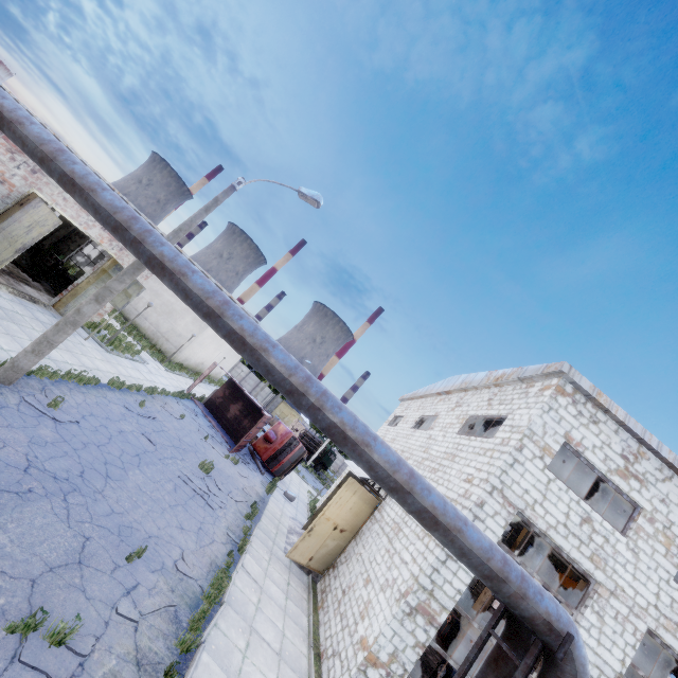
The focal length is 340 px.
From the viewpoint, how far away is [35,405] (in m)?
9.35

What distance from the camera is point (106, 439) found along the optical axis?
1091 centimetres

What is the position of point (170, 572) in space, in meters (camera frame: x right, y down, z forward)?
(-4.03, 5.57, 8.09)

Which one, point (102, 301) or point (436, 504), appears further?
point (102, 301)

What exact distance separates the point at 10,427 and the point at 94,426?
315 centimetres

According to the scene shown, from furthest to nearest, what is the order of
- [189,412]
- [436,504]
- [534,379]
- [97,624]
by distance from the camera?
[189,412]
[534,379]
[97,624]
[436,504]

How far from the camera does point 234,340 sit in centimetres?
552

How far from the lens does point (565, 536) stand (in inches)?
376

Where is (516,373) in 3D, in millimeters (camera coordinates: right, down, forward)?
(6731, 1306, 12859)

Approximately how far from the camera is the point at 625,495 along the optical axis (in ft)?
33.0

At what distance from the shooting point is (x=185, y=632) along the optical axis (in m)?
6.98

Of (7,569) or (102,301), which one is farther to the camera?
(102,301)

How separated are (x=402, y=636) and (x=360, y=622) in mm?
1575

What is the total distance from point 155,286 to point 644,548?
35.6 m

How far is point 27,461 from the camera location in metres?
7.49

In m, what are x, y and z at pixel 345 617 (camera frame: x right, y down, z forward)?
(0.22, 8.70, 10.60)

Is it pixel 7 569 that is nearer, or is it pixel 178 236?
pixel 7 569

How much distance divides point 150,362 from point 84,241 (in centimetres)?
894

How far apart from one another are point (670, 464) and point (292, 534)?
1544 cm

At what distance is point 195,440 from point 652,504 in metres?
18.6

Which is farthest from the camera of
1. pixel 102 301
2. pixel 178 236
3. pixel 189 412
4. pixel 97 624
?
pixel 189 412

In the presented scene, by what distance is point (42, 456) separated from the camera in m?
8.02

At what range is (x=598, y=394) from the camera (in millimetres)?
10297
